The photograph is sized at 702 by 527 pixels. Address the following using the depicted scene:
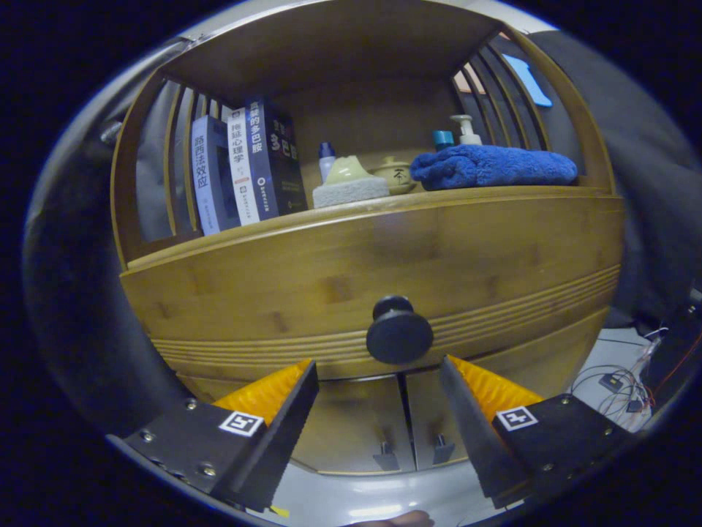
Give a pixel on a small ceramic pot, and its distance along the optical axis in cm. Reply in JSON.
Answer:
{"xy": [397, 176], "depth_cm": 36.6}

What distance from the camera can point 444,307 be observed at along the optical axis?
148 millimetres

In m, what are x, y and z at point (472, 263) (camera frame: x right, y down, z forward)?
(0.078, 0.000, 0.142)

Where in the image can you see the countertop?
(417, 199)

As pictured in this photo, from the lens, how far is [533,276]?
0.461ft

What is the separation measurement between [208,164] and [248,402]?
0.375 meters

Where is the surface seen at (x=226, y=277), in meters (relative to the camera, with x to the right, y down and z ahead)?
(-0.088, 0.010, 0.153)

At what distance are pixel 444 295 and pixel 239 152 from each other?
0.374 metres

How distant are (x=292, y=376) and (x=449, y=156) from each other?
26.4 centimetres

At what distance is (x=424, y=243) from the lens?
14.2cm

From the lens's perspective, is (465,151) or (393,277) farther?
(465,151)

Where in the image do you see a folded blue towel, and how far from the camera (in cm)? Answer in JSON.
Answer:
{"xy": [494, 165], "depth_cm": 17.6}

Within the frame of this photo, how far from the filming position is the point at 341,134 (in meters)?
0.449

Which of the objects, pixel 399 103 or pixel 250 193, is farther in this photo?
pixel 399 103

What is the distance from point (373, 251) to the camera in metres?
0.144

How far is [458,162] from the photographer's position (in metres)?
0.195

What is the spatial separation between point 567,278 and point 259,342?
25.5cm

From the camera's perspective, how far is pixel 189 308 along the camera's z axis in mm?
160

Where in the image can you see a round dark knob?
[398,331]

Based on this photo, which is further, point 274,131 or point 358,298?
point 274,131

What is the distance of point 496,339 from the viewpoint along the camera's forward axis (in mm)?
147
